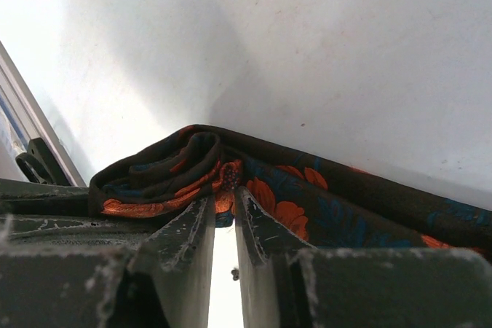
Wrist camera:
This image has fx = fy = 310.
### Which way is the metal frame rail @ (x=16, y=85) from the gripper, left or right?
left

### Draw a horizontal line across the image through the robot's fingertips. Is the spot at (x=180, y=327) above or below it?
below

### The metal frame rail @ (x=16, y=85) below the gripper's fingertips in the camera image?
no

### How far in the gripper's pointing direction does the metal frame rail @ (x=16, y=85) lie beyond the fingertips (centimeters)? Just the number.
17.2

